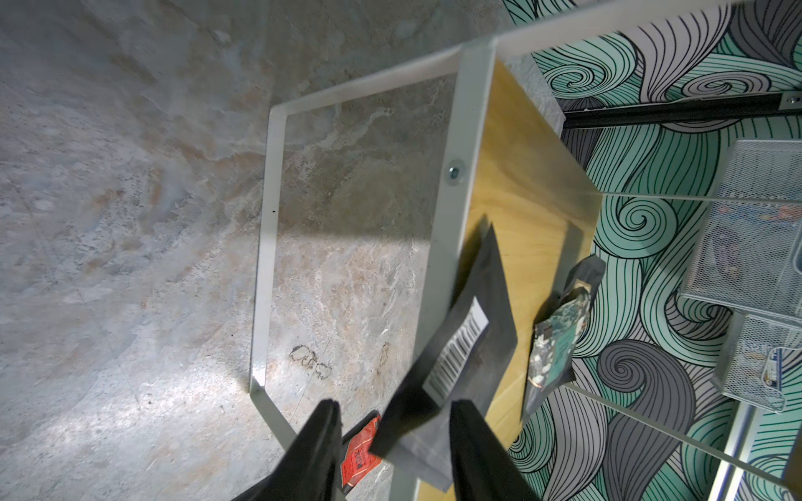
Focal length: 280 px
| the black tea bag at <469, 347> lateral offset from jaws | Right by 2.6 cm |
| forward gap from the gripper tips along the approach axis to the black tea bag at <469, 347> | 1.4 cm |
